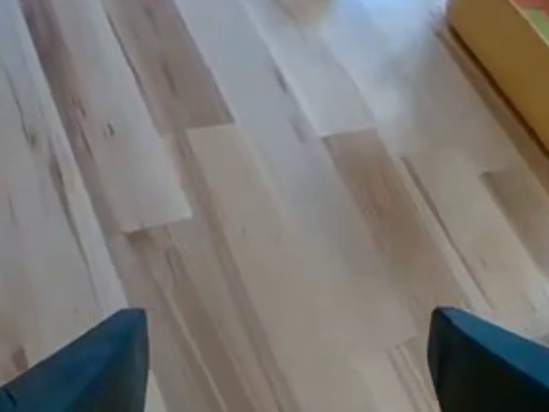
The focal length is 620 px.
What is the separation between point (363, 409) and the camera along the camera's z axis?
0.864ft

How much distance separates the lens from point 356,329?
0.28 meters

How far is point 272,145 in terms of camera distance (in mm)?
326

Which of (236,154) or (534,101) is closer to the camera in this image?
(236,154)

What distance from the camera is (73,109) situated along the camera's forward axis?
29.4 cm

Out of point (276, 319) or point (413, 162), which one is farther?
point (413, 162)

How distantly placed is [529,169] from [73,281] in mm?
282

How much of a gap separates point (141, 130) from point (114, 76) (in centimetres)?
3.5

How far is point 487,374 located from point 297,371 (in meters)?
0.18

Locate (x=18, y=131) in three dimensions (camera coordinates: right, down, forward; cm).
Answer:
(-11.8, -3.4, 27.7)

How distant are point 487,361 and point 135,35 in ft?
0.96

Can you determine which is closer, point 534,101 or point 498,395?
point 498,395

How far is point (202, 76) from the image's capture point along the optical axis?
33.5cm

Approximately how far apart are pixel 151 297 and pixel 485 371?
0.621ft

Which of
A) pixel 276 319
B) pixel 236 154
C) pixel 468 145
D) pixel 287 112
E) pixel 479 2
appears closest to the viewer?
pixel 276 319

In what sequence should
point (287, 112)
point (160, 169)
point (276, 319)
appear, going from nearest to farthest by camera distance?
point (276, 319) < point (160, 169) < point (287, 112)

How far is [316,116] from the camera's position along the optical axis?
0.35m

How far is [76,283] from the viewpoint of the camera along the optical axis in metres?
0.25

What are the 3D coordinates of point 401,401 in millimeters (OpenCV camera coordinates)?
(55, 86, 272)

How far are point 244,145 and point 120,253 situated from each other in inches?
3.63

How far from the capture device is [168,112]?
0.31 metres

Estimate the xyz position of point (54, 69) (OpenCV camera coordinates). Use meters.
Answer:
(-0.110, -0.068, 0.304)

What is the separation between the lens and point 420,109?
0.38 meters
